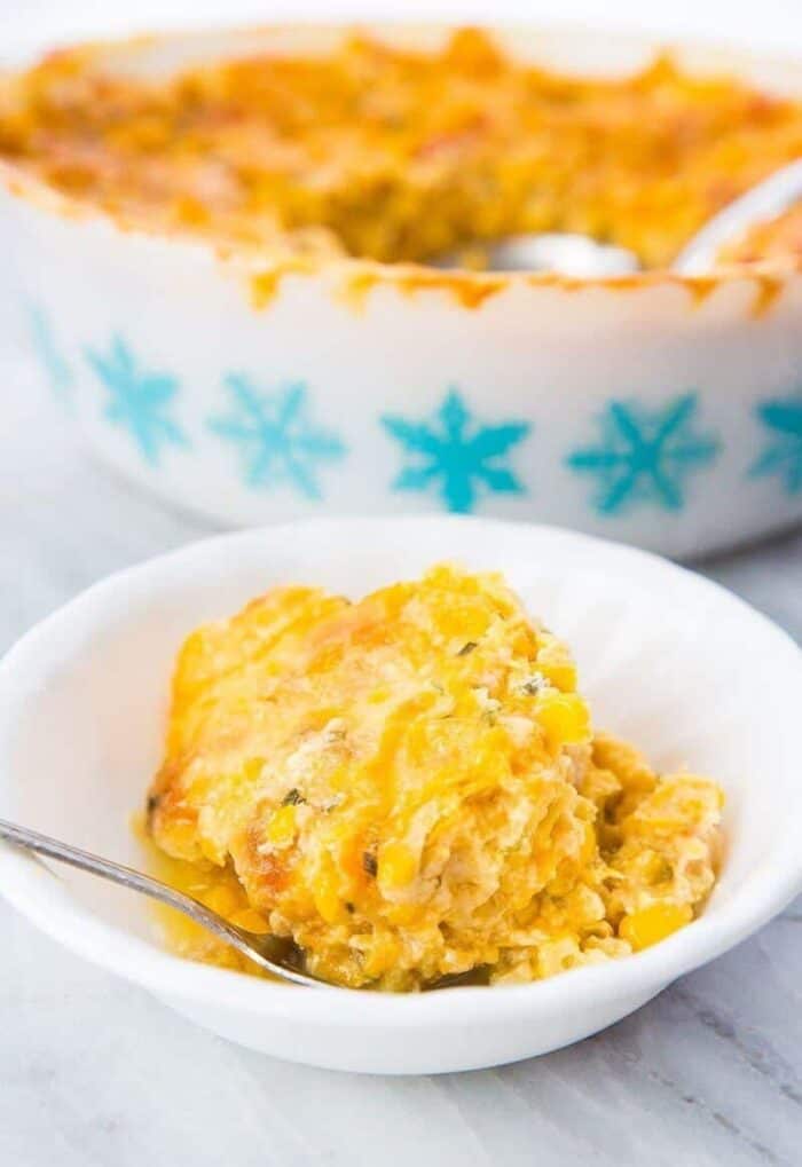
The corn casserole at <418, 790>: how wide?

91 millimeters

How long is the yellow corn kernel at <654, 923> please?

12 millimeters

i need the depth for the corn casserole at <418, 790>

379 millimeters

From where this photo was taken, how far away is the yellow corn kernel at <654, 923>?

383 millimeters

